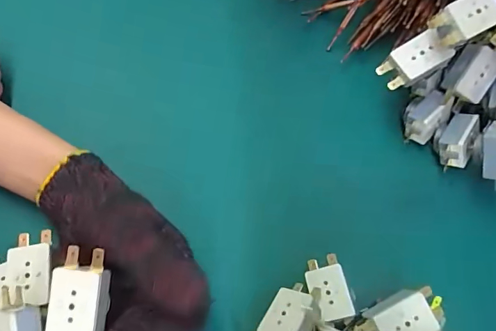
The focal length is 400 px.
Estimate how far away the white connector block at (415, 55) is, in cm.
31.5
